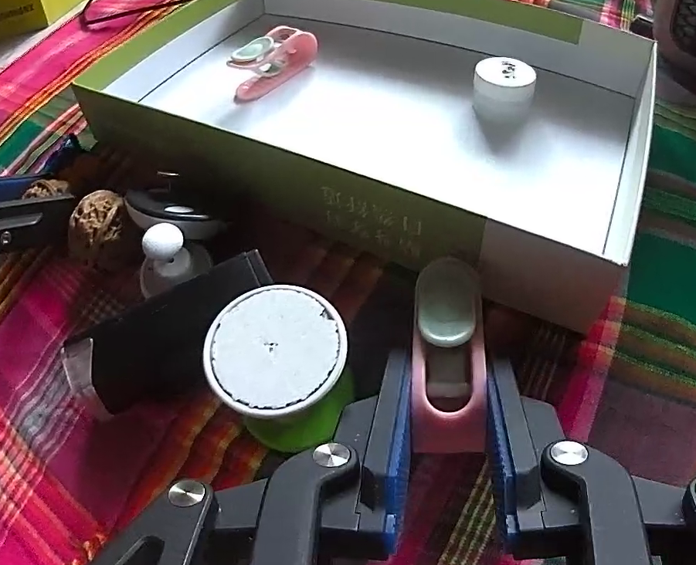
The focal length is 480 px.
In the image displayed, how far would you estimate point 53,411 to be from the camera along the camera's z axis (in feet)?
0.447

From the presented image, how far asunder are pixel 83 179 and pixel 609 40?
0.844ft

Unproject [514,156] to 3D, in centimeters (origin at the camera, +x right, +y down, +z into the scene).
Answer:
(6.5, -5.0, 17.5)

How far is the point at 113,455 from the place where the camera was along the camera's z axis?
0.414ft

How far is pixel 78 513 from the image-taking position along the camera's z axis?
0.116 metres

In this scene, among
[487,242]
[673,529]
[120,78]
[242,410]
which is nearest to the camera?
[673,529]

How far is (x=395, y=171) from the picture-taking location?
177 mm

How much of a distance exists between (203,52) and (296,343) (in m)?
0.221

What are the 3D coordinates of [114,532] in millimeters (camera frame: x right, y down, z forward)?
(-71, 72, 112)

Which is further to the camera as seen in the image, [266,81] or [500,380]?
[266,81]

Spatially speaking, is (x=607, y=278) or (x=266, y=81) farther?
(x=266, y=81)

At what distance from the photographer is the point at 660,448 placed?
0.106m

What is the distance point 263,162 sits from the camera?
0.477ft

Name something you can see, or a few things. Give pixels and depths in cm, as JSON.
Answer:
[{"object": "small white jar", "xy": [504, 82], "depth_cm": 17.5}, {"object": "pink clipper", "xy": [274, 59], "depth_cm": 20.9}]

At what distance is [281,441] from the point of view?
118mm

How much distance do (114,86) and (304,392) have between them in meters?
0.199

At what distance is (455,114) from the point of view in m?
0.194

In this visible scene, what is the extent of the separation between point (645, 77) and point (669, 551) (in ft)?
0.659
